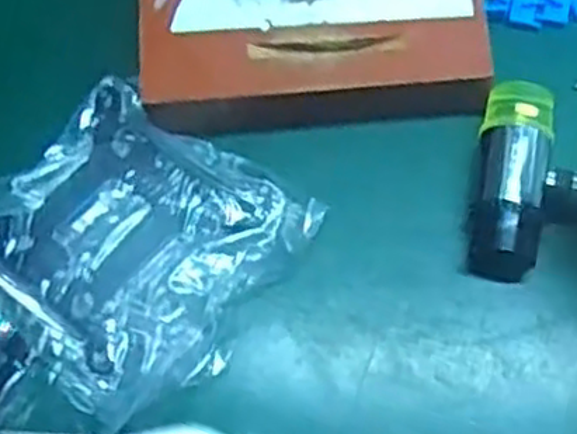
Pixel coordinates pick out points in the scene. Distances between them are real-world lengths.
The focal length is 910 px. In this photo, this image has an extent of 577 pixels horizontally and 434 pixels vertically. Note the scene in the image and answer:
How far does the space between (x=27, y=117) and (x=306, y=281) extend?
0.255m

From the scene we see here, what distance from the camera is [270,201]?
0.370 m

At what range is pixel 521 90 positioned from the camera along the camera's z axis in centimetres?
35.9

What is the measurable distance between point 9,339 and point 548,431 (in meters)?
0.209

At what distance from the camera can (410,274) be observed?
35.6 centimetres

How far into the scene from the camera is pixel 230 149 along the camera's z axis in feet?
1.240

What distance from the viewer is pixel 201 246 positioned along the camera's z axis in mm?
365

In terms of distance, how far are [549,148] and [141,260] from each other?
167 mm

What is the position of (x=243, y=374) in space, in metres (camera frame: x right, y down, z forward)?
(-0.017, 0.060, 0.349)

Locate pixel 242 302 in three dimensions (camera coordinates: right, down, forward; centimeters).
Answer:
(-1.8, 3.3, 35.9)

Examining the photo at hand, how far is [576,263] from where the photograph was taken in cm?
34.6

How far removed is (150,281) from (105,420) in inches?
2.17

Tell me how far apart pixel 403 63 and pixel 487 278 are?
0.091 meters

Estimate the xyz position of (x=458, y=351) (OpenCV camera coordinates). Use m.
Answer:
(0.065, 0.052, 0.347)

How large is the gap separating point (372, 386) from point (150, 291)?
9.4cm

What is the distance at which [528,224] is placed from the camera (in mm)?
345

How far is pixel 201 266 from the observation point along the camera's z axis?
0.362 metres

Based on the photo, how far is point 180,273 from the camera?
1.186ft
